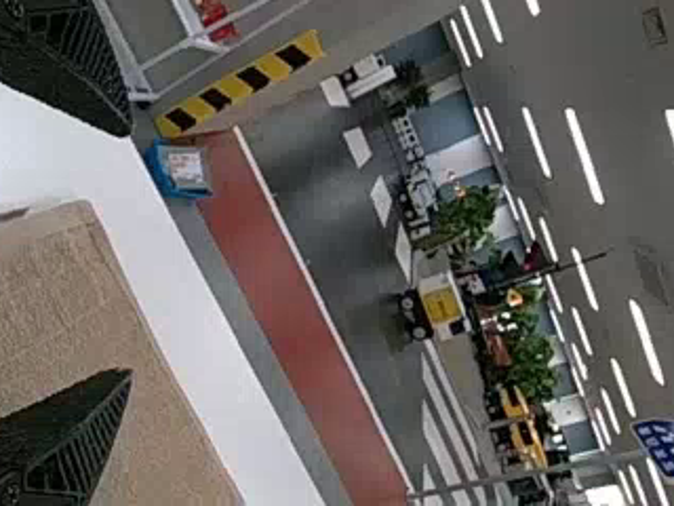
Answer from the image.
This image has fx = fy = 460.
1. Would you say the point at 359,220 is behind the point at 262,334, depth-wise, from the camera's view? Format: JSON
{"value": true}
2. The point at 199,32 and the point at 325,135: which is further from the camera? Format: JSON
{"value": "point at 325,135"}
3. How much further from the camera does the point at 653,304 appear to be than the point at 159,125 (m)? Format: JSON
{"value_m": 3.46}
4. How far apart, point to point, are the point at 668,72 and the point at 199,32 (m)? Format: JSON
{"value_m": 3.37}
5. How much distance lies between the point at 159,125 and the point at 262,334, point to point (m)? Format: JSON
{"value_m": 1.06}
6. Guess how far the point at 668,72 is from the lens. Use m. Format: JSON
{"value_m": 3.29}
